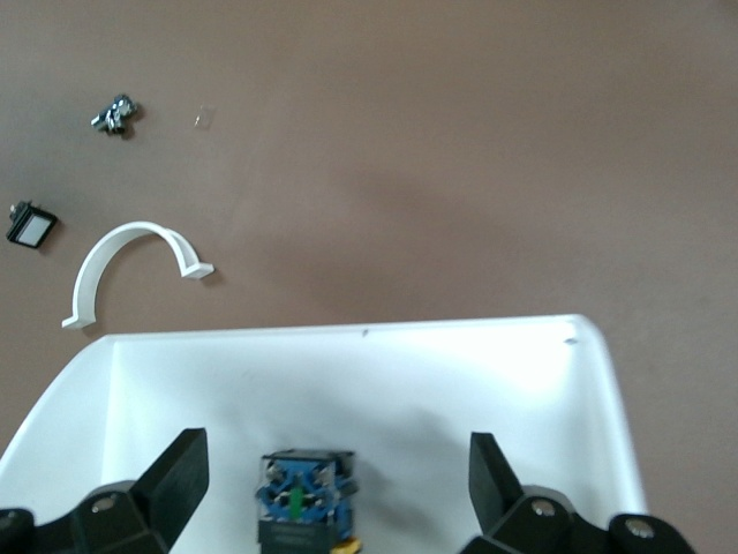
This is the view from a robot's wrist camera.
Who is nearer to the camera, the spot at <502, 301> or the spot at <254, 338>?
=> spot at <254, 338>
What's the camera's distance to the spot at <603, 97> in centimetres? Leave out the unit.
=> 40.9
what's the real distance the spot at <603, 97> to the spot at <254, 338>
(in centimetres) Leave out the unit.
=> 38.5
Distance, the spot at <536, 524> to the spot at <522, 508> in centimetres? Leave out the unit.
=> 0.7
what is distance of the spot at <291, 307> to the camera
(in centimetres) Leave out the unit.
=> 46.3
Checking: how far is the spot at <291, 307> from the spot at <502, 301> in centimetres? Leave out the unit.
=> 21.0
